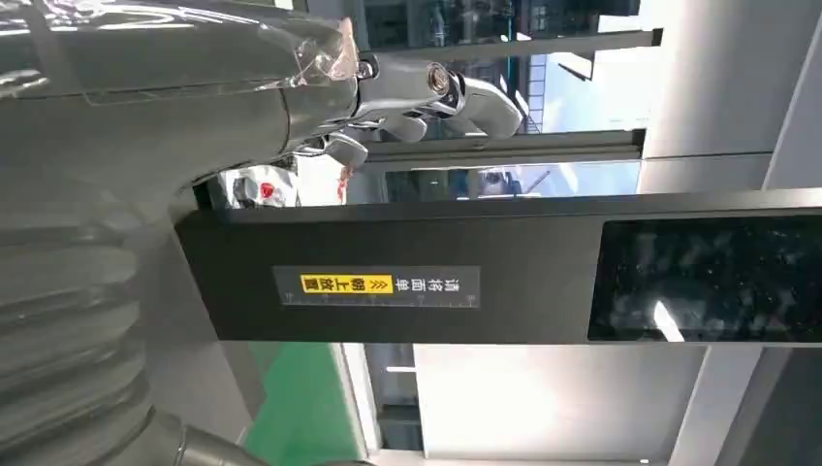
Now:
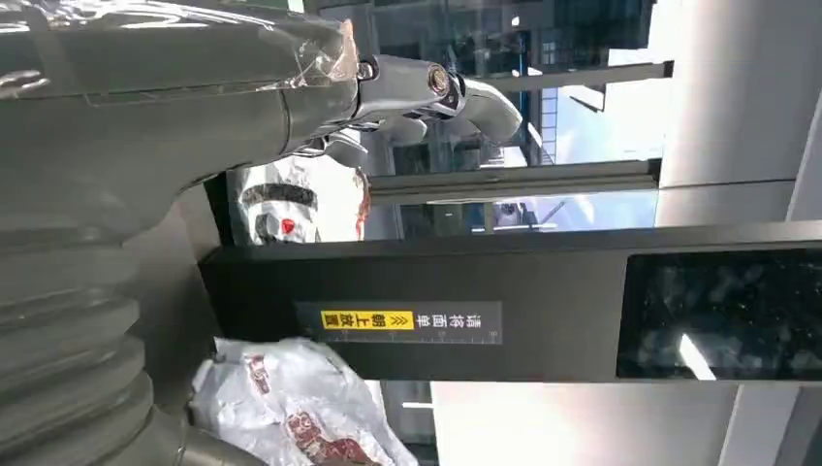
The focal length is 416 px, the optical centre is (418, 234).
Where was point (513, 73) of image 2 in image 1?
[501, 38]
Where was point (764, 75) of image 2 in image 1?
[751, 45]
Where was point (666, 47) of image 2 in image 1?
[656, 14]
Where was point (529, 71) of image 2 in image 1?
[518, 36]
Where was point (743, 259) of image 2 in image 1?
[713, 226]
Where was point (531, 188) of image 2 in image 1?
[517, 157]
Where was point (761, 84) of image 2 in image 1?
[747, 55]
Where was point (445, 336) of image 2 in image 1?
[424, 300]
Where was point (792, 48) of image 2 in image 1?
[780, 17]
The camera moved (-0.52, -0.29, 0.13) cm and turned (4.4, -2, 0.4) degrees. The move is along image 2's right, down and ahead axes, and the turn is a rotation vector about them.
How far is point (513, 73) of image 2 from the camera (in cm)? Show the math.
In image 1: (501, 38)
Lens distortion: small
Without the rotation = (501, 38) rotated by (-4.4, 2, -0.4) degrees = (512, 74)
Parallax in x = 512 − 513 = -1 px, too small to triangulate
Depth by eye ≈ 175.6 cm
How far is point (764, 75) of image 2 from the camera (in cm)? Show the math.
In image 1: (751, 45)
Lens distortion: small
Without the rotation = (751, 45) rotated by (-4.4, 2, -0.4) degrees = (763, 75)
Parallax in x = 763 − 764 = -1 px, too small to triangulate
Depth by eye ≈ 147.7 cm
